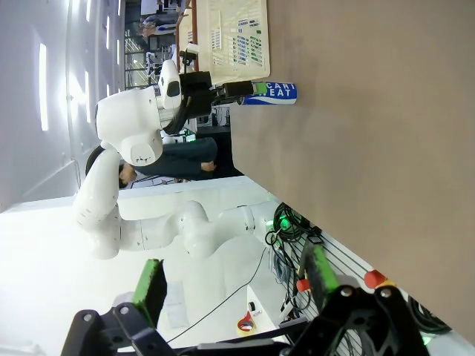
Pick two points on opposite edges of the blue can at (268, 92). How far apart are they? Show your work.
Actual size ≈ 4.7 cm
Edges: (268, 82), (268, 104)
Size in the image = 104 - 82 = 22 px
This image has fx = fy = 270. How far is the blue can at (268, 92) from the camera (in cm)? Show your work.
Depth = focal length × actual size / size in the image = 270 × 4.7 / 22 = 57.7 cm
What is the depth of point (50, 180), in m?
2.632
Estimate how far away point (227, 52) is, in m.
0.627
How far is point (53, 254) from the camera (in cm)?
170.8
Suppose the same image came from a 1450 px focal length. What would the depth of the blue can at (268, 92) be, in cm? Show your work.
Depth = focal length × actual size / size in the image = 1450 × 4.7 / 22 = 309.8 cm
